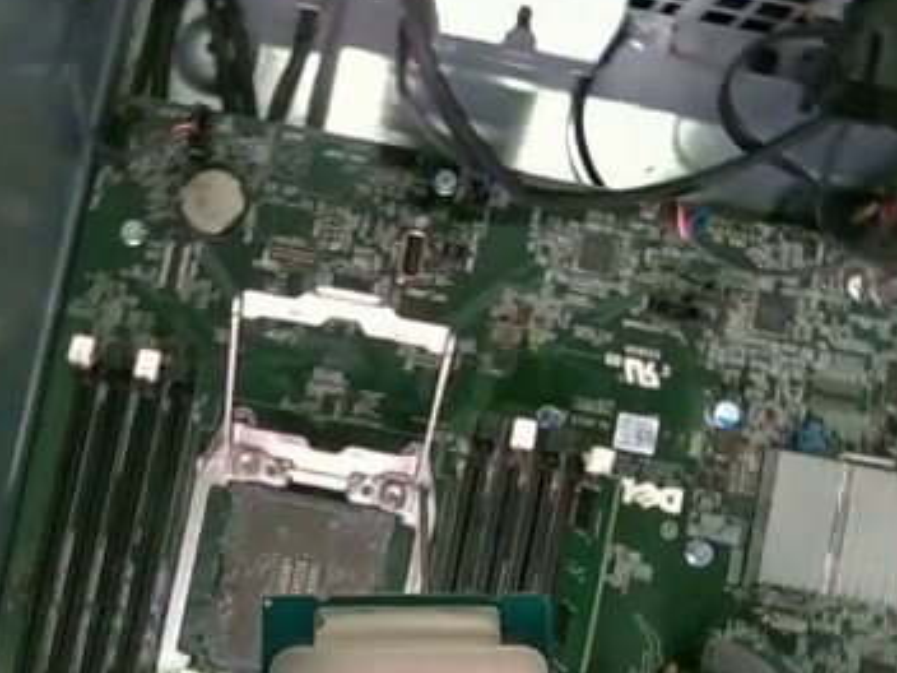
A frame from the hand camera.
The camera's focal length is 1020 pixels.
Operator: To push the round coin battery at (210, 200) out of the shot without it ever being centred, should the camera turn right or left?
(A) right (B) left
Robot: (A)
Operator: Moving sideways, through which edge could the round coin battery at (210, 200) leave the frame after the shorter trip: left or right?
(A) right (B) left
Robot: (B)
